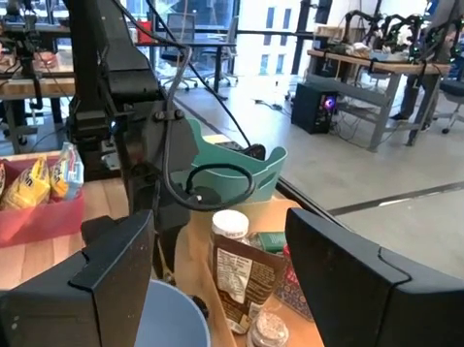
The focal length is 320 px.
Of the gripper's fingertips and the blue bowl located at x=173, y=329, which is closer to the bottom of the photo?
the blue bowl located at x=173, y=329
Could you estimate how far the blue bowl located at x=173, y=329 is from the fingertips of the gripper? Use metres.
0.263
